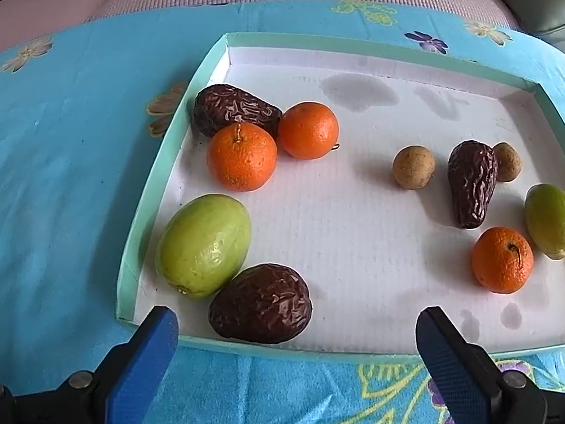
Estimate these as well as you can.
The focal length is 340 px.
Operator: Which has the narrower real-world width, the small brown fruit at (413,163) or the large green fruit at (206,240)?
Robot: the small brown fruit
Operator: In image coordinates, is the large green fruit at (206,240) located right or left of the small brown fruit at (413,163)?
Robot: left
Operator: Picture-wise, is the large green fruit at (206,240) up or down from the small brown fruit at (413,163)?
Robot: down
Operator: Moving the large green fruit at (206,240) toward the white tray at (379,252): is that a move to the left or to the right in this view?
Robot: right
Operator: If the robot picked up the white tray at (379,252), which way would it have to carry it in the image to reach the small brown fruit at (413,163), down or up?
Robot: up
